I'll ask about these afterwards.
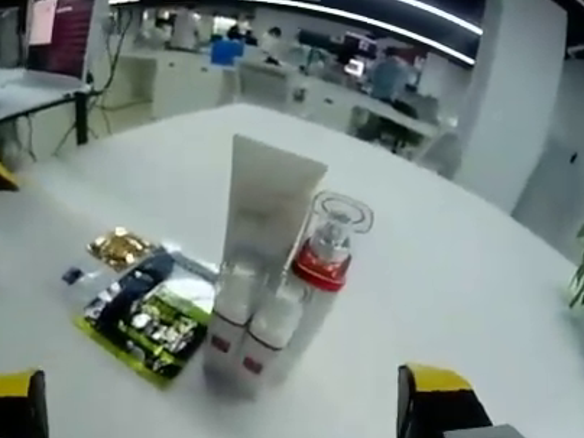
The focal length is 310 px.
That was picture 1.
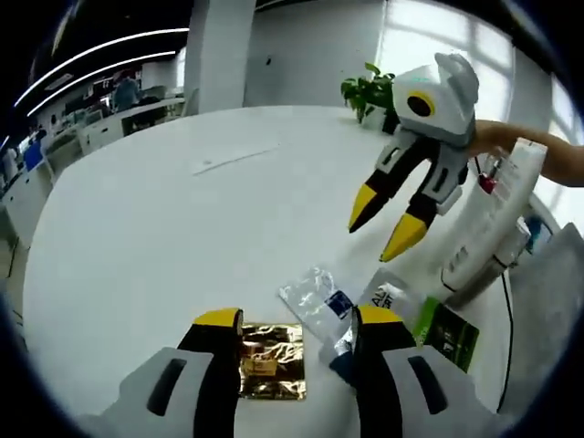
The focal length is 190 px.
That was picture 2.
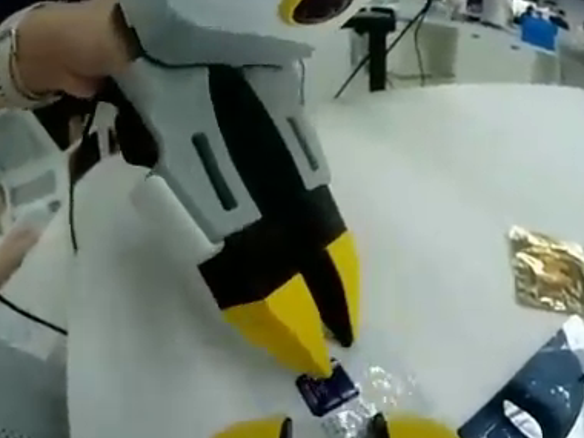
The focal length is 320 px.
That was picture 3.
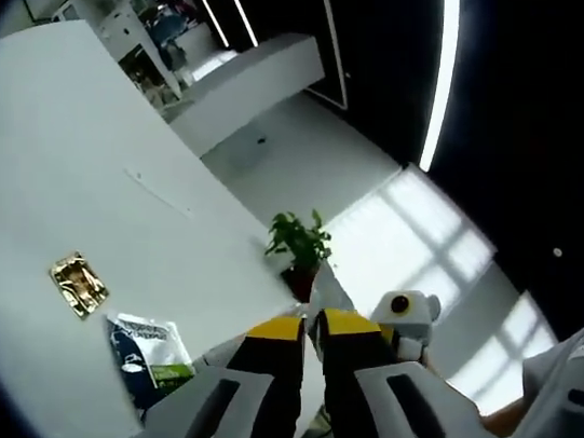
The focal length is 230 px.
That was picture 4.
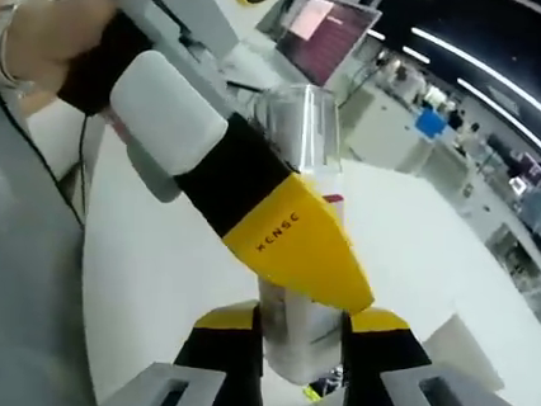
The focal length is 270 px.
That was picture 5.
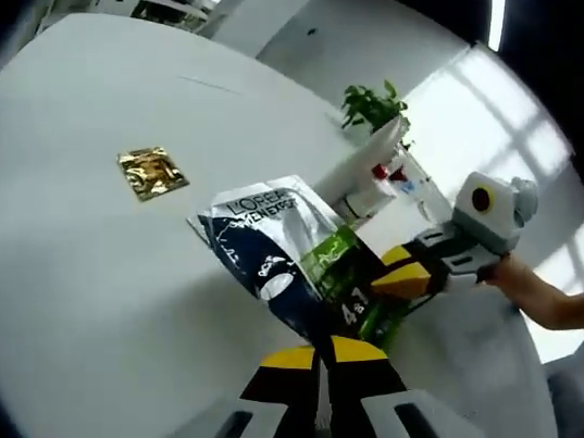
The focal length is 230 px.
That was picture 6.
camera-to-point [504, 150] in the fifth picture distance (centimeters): 339
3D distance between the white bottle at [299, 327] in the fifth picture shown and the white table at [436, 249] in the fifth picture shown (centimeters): 65
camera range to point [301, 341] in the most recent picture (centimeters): 20
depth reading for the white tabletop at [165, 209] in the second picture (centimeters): 22
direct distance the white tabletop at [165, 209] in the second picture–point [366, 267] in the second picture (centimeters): 26
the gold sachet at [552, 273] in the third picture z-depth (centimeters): 15
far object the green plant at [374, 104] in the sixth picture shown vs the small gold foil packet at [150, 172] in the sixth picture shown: green plant
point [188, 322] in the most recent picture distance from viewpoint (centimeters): 15
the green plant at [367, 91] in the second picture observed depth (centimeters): 72
